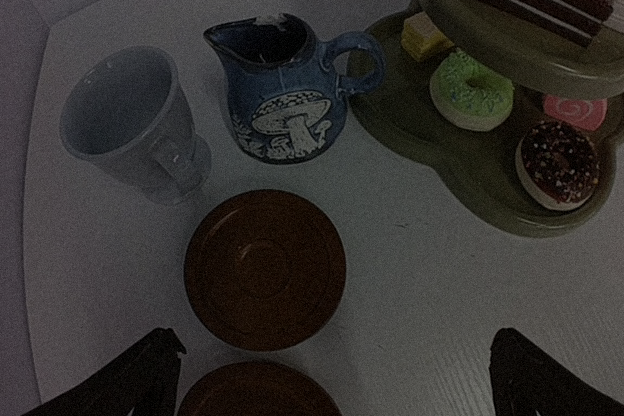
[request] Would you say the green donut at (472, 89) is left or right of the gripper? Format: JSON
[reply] {"result": "right"}
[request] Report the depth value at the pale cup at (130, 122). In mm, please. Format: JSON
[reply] {"result_mm": 235}
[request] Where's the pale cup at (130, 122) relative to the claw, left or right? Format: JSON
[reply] {"result": "left"}
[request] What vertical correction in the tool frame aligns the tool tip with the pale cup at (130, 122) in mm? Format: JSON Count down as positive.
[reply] {"down_mm": -14}
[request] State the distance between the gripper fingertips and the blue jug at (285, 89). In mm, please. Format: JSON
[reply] {"result_mm": 168}
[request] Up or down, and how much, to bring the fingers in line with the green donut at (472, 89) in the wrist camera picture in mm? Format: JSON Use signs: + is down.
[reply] {"down_mm": -27}
